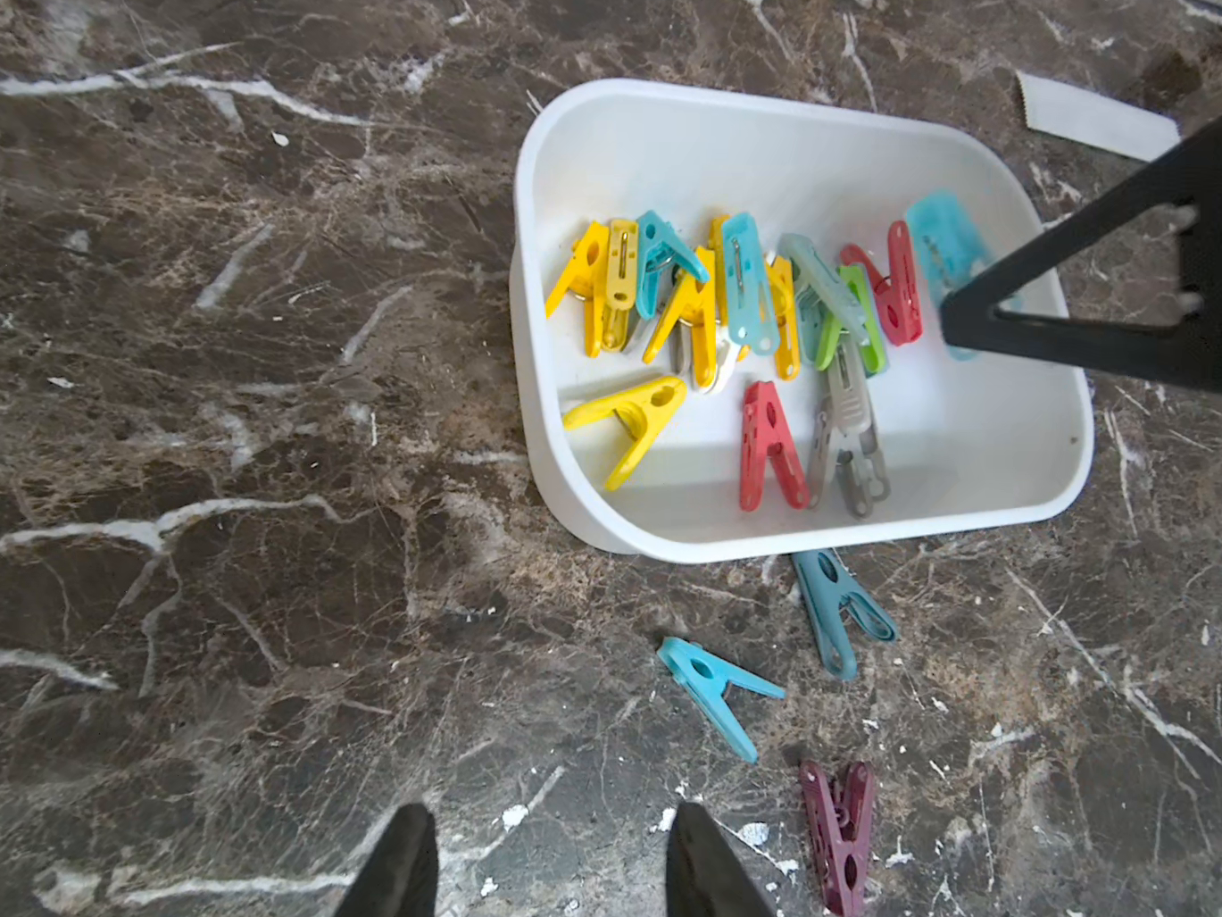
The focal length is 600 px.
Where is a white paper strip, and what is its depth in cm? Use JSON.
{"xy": [1071, 112], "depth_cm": 39.9}
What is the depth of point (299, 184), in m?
0.240
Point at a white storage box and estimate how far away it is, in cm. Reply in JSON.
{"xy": [631, 145], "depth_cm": 23.5}
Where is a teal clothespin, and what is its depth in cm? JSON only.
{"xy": [702, 673], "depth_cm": 24.3}
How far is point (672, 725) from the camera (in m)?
0.243
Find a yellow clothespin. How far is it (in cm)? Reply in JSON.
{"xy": [780, 271], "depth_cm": 28.5}
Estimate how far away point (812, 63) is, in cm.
34.0
